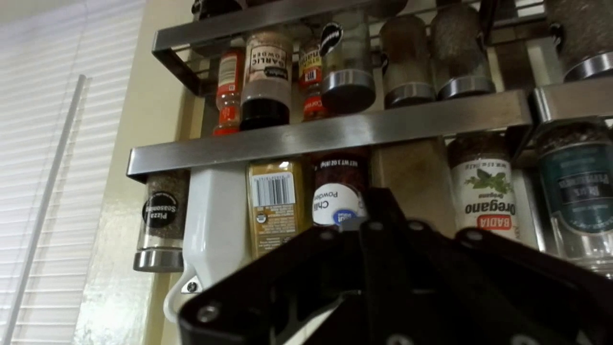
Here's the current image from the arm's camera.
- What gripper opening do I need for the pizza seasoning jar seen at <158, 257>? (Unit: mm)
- Somewhere near 33 millimetres.
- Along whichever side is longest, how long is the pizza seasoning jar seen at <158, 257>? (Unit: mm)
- I'd say 83 millimetres.
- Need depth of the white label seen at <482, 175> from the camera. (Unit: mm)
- Roughly 243 millimetres from the viewpoint.
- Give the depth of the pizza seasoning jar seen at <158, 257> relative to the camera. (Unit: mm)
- It's roughly 278 millimetres from the lens.
